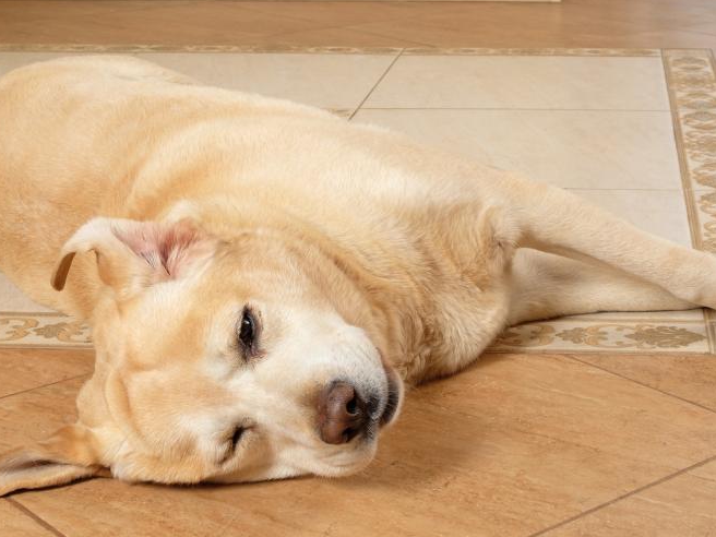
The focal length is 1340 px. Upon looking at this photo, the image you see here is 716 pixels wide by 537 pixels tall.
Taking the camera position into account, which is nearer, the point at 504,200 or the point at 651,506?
the point at 651,506

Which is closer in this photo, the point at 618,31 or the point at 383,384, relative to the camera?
the point at 383,384

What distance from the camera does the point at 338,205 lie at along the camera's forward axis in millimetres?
1884

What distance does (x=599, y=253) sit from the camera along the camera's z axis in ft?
6.63

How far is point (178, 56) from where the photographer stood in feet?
14.9

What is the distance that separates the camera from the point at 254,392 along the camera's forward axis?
5.09ft

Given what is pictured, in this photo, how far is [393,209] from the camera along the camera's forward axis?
74.6 inches

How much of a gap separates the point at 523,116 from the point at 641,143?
1.36 ft

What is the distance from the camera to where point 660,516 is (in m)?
1.60

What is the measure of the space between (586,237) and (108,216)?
72 cm

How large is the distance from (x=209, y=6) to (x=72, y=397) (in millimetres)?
3930

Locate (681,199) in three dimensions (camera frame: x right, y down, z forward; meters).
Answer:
(0.66, -0.14, 2.78)

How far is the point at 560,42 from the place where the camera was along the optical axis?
4.65 m

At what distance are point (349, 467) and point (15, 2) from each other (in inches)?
186

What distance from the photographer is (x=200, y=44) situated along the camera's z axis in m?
4.78

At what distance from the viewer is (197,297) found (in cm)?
163

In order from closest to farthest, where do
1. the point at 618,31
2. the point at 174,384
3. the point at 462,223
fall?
1. the point at 174,384
2. the point at 462,223
3. the point at 618,31

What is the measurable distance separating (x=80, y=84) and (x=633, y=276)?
1.05 m

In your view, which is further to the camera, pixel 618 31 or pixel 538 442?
pixel 618 31

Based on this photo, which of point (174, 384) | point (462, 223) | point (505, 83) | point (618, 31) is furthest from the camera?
point (618, 31)

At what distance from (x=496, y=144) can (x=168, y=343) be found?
183cm

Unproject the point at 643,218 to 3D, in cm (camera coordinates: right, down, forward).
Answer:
(56, -10, 267)

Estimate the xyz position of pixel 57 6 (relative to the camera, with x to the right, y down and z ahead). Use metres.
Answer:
(-1.31, -1.15, 5.78)
